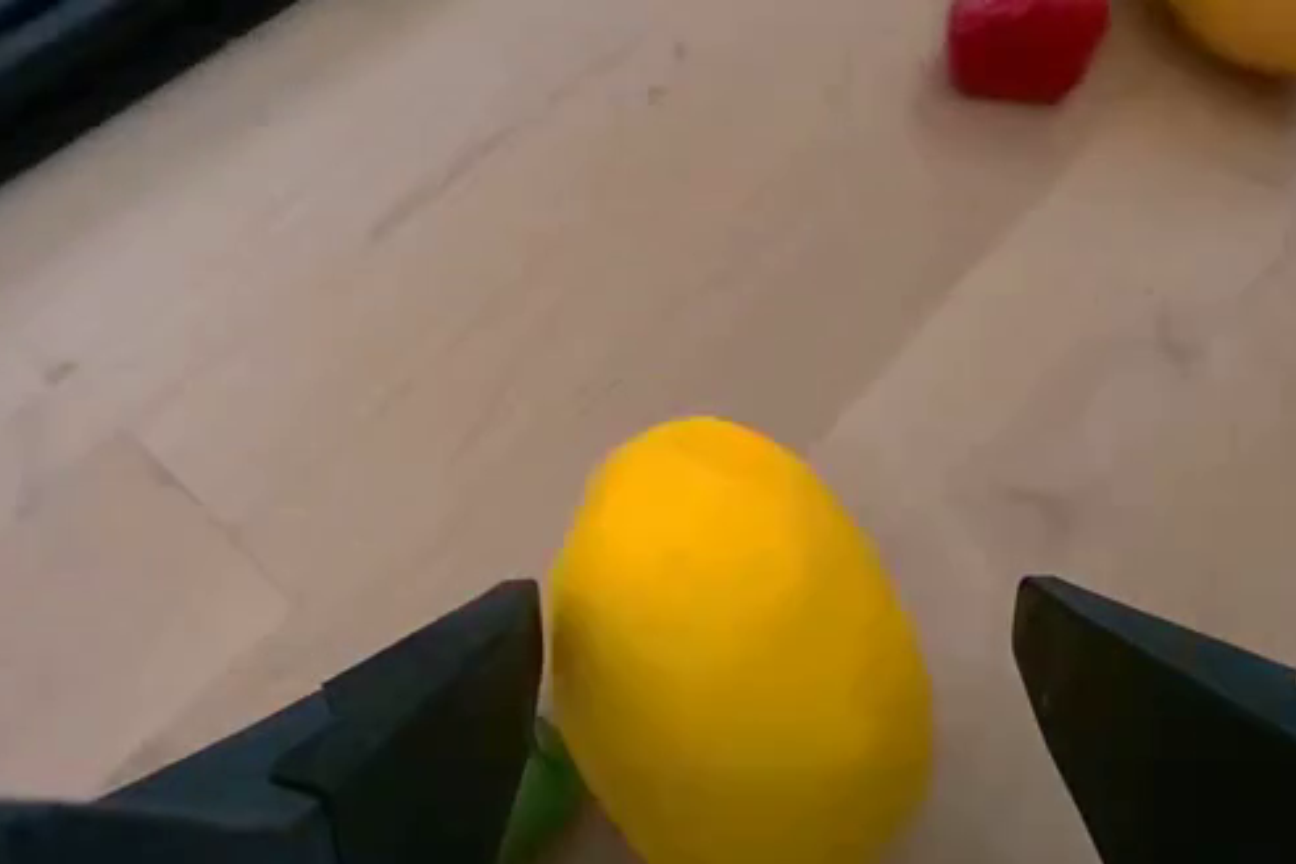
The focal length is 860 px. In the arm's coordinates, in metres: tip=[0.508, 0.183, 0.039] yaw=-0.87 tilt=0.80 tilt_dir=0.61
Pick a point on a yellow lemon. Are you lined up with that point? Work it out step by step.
Yellow lemon: at (741, 670)
Going straight down, the gripper lands at: (775, 632)
Error right in the image: about -0.006 m
Error up in the image: about -0.008 m
Image right, in the arm's axes = (cos(yaw), sin(yaw)) = (cos(-0.87), sin(-0.87)) = (0.645, -0.764)
Image up, in the arm's axes = (-sin(yaw), cos(yaw)) = (0.764, 0.645)
Move = error right * image right + error up * image up = -0.006 * (0.645, -0.764) + (-0.008) * (0.764, 0.645) = (-0.010, -0.001) m
Target = tip + move = (0.508, 0.183) + (-0.010, -0.001) = (0.498, 0.182) m
Length of the move = sqrt((-0.010)^2 + (-0.001)^2) = 0.010 m
Lined up (within 0.02 m)? 0.010 < 0.02, so yes
